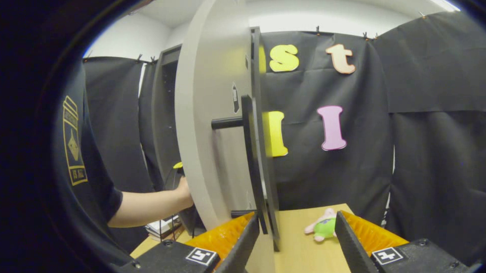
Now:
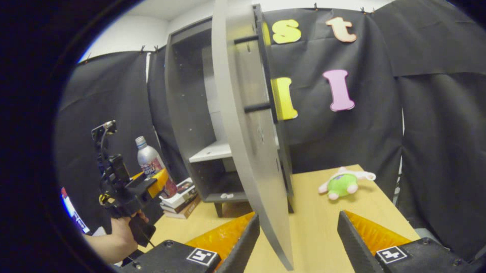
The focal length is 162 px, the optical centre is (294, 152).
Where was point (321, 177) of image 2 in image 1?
[307, 217]
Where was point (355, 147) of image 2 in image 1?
[343, 187]
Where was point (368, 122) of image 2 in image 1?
[358, 162]
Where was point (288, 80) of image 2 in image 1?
[281, 114]
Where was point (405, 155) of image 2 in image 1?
[393, 192]
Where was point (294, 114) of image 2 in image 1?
[284, 152]
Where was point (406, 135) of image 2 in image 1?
[396, 173]
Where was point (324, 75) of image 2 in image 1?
[318, 111]
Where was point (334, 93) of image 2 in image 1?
[327, 131]
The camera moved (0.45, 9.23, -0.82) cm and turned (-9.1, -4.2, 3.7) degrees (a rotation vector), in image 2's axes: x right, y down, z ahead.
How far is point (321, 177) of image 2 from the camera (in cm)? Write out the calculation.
Same point in image 1: (307, 217)
Lens distortion: too large to triangulate
Depth by eye ≈ 79.1 cm
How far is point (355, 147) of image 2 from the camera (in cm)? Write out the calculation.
Same point in image 1: (343, 187)
Lens distortion: too large to triangulate
Depth by eye ≈ 93.1 cm
